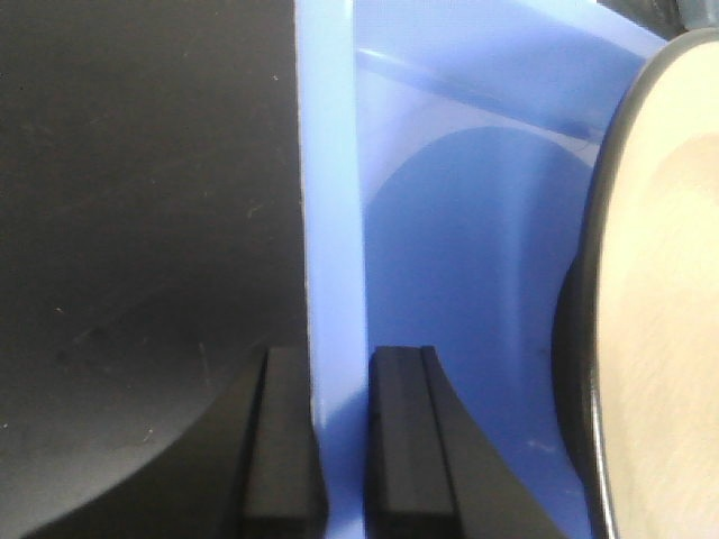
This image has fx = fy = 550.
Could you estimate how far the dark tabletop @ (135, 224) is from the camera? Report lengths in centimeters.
That's 33.6cm.
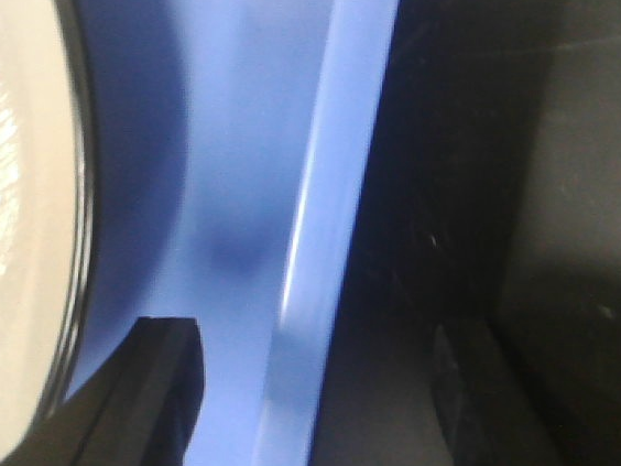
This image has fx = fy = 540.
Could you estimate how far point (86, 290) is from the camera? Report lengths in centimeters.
That's 10.8cm.
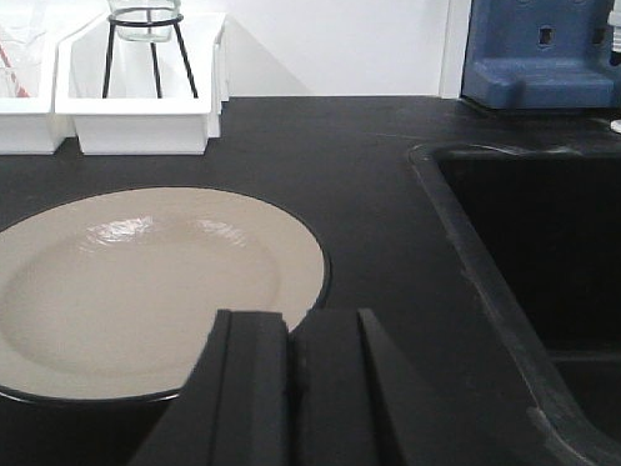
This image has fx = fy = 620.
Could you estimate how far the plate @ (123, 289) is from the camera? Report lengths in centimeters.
That's 39.8cm.
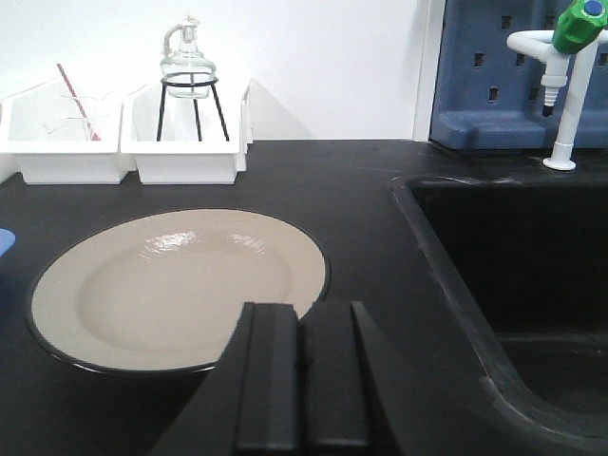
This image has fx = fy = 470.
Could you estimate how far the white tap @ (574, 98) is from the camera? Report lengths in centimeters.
That's 66.5cm.
